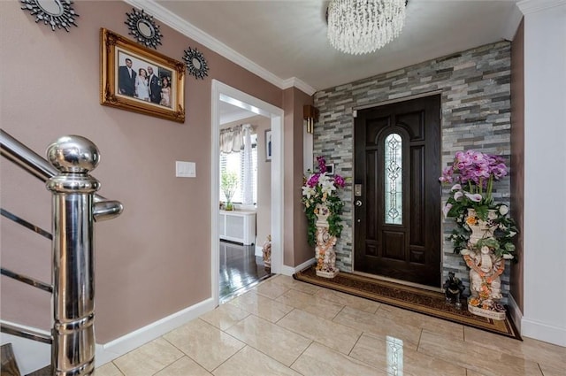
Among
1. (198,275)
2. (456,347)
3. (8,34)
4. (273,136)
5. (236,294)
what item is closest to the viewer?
(8,34)

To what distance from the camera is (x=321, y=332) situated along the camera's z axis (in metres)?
1.95

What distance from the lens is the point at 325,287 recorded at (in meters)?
2.81

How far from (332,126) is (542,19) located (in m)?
2.08

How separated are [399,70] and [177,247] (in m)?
3.12

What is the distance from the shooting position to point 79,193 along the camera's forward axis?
1.81 ft

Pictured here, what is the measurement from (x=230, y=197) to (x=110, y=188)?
11.8ft

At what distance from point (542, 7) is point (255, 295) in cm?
348

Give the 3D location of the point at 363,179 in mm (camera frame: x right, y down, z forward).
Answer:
(1056, -117, 3156)

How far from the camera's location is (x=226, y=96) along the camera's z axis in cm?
252

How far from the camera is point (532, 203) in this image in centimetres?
185

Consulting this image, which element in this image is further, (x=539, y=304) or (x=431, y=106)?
(x=431, y=106)

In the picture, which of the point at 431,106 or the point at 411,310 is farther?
the point at 431,106

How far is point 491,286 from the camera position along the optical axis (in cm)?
213

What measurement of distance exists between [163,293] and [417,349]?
2.00 meters

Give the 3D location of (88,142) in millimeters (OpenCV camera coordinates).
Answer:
(-462, -107, 569)

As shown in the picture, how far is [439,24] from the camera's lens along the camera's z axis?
2.10m

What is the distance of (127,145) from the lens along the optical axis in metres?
1.76

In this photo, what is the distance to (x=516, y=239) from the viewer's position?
2.09 meters

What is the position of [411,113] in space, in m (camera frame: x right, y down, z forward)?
(1.52, -0.88, 2.83)

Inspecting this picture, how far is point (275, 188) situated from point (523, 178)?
2445 millimetres

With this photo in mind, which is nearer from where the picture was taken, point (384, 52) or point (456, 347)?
point (456, 347)

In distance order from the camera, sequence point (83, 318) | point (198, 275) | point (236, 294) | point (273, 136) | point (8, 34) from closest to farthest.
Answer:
point (83, 318) → point (8, 34) → point (198, 275) → point (236, 294) → point (273, 136)
